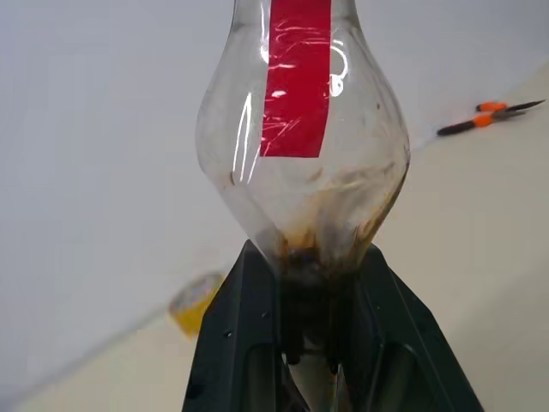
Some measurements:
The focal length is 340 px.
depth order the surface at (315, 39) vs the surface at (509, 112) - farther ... the surface at (509, 112)
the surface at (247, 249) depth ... 2.9 inches
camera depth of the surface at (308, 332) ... 2.8 inches
